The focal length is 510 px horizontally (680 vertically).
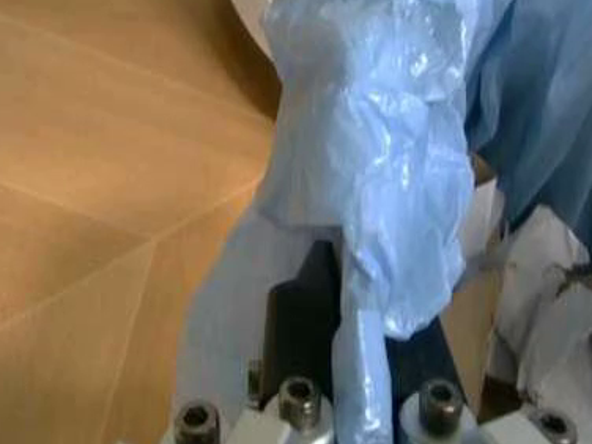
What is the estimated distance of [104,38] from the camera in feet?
1.76

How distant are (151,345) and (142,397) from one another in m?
0.03

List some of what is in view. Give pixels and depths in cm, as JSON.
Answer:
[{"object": "herringbone floor", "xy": [3, 219], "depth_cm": 43.9}]

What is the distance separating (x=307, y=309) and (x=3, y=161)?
0.44m

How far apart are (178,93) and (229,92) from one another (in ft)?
0.17

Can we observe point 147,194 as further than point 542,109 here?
Yes

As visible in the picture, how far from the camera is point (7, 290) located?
41.7 centimetres

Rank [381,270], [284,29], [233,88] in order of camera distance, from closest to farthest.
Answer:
[381,270] → [284,29] → [233,88]

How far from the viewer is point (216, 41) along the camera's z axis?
570mm

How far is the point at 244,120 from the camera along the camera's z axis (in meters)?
0.54

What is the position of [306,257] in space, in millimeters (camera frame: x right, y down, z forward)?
(2, 7, 123)

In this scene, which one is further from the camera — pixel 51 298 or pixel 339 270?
pixel 51 298

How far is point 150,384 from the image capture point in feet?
1.35

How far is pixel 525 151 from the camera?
7.97 inches

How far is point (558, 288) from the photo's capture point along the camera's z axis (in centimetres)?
20.6

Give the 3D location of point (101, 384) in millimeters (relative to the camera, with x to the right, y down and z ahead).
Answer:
(-157, 99, 404)

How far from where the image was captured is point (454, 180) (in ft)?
0.38

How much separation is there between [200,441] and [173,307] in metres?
0.37
